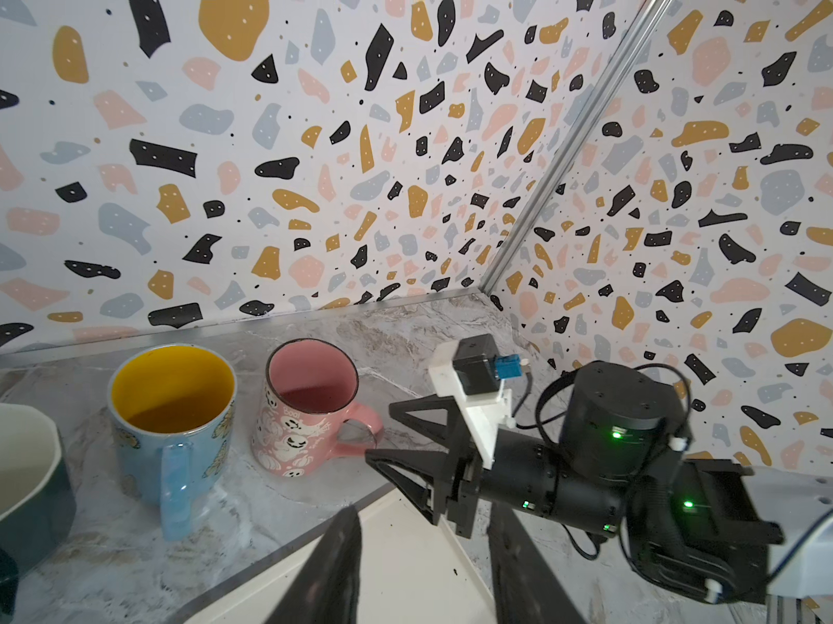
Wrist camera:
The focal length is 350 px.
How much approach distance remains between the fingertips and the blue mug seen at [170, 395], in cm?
Still 20 cm.

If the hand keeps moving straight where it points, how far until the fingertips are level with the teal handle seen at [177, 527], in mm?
107 mm from the fingertips.

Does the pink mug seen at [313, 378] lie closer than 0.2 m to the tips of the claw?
No

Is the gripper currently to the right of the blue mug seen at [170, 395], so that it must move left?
Yes

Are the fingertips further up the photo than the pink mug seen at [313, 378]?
No.

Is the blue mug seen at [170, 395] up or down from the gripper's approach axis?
For pointing at the blue mug seen at [170, 395], the required vertical shift in the gripper frame is down.

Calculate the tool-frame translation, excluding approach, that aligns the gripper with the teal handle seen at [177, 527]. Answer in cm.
It's 18 cm to the left and 15 cm down.

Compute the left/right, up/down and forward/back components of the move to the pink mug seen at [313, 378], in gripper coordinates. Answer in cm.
In the end effector's frame, the offset from the fingertips to the pink mug seen at [313, 378] is 12 cm to the left, 13 cm down and 25 cm forward.

